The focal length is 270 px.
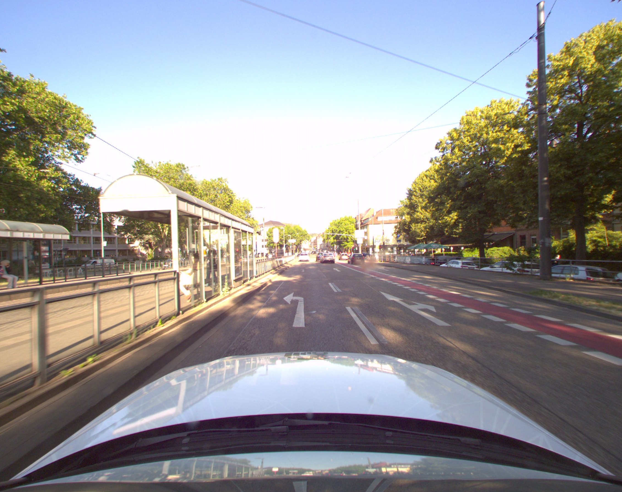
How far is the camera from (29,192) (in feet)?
64.9

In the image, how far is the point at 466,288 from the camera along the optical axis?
1111 cm

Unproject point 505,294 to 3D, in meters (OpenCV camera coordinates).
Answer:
(6.83, 1.69, 9.60)

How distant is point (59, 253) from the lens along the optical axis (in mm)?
30101

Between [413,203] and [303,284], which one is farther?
[413,203]

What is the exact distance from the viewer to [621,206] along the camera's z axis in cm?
2006

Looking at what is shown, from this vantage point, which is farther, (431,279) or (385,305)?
(431,279)

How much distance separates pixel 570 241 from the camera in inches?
1090

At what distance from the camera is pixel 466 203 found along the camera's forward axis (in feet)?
92.5

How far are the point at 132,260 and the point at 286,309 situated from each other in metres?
76.1

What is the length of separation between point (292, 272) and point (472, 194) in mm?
21624

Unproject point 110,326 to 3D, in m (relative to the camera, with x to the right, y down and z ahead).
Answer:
(-3.61, 1.43, 4.69)

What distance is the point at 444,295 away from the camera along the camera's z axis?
30.3 feet

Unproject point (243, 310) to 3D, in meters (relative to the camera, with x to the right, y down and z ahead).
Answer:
(-1.83, 1.71, 7.09)

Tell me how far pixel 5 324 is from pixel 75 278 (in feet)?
38.9

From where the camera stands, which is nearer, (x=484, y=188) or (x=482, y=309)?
(x=482, y=309)

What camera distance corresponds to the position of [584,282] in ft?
36.7

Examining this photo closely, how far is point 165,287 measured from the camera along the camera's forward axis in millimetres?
13582

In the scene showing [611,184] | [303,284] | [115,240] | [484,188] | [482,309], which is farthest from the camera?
[115,240]

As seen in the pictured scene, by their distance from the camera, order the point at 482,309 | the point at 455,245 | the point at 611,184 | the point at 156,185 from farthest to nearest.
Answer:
the point at 455,245 → the point at 611,184 → the point at 482,309 → the point at 156,185

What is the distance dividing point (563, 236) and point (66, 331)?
150ft

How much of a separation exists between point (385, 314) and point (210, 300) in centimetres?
475

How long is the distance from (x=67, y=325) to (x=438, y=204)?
3354 cm
